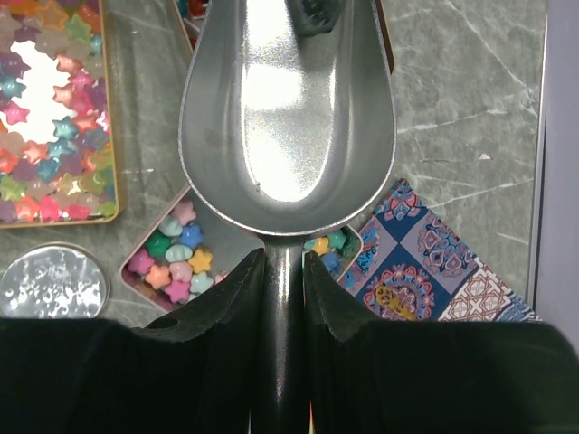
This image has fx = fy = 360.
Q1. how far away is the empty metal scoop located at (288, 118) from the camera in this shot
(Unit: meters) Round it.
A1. 0.16 m.

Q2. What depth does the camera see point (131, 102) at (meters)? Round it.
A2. 0.33 m.

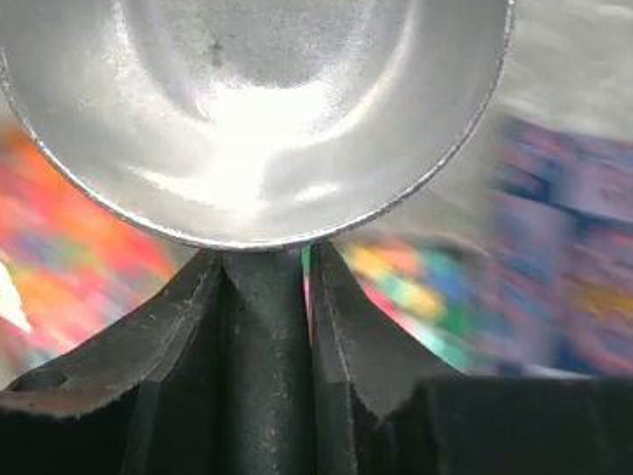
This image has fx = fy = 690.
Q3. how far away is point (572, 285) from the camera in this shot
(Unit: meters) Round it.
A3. 0.51 m.

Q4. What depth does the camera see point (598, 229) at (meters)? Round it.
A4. 0.52 m.

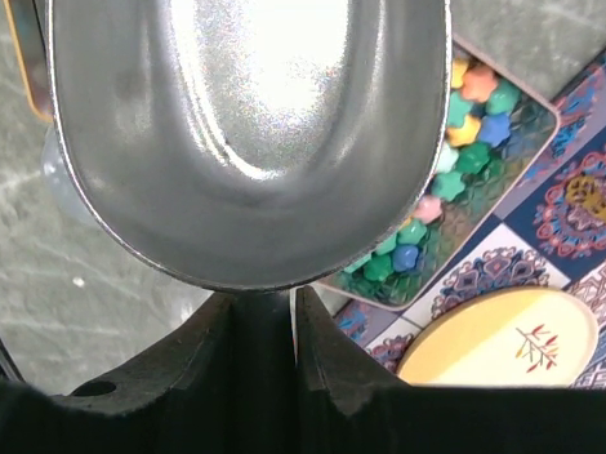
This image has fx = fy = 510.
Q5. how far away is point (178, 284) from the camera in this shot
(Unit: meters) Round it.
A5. 0.38 m.

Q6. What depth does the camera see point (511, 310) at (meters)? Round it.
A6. 0.46 m.

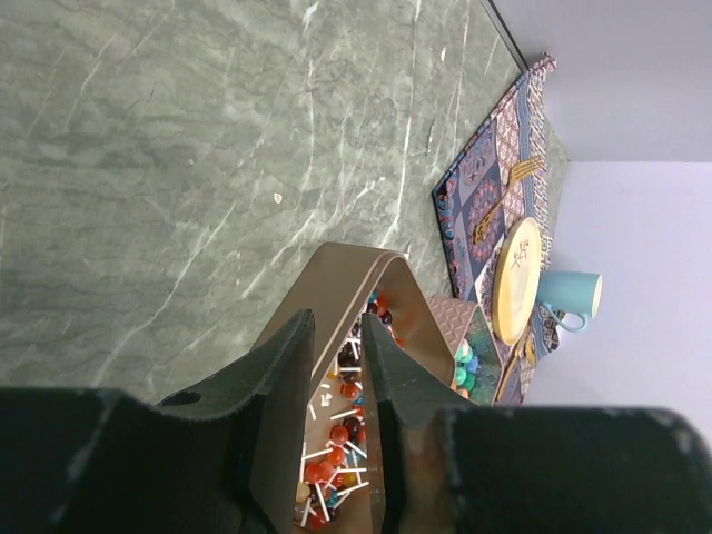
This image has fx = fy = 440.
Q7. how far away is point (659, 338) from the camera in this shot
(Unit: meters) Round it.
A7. 0.83 m.

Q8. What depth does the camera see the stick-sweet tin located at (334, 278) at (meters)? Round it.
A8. 0.28 m.

